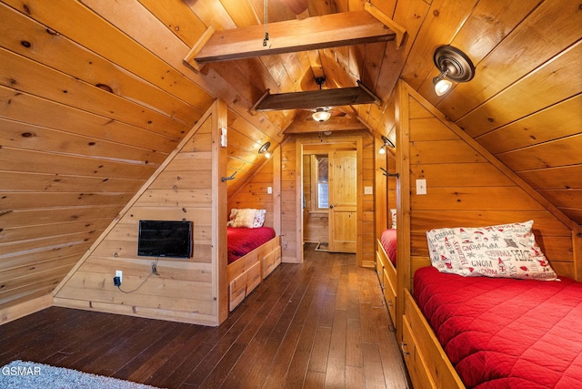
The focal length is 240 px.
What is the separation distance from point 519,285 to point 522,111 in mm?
899

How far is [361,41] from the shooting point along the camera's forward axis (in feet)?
4.60

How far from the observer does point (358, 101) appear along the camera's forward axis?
239cm

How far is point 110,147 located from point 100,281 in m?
1.53

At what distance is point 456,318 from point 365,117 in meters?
2.83

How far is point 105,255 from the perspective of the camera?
7.93 feet

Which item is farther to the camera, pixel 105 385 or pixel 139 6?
pixel 105 385

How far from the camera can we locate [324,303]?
260 centimetres

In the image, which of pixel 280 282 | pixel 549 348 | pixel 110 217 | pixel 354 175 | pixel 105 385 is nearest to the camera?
pixel 549 348

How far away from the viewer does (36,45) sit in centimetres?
106

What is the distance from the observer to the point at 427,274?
1538 millimetres

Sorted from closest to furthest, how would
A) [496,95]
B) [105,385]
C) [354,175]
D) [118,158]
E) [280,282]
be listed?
[496,95] → [105,385] → [118,158] → [280,282] → [354,175]

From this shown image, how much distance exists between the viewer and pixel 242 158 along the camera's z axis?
10.9 ft

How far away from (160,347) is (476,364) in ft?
6.67

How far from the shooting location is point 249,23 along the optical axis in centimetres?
179

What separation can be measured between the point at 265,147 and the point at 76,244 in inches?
92.4

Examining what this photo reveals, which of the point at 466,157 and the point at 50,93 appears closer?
the point at 50,93

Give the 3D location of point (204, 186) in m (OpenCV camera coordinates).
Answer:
(-0.78, -0.07, 2.16)

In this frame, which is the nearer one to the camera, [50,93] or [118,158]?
[50,93]

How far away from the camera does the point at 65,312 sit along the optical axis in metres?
2.42

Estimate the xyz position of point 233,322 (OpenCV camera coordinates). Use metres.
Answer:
(-0.53, 1.18, 2.21)

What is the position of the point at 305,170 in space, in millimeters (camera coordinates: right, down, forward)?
(346, -580, 5914)

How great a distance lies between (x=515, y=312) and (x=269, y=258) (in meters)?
2.88
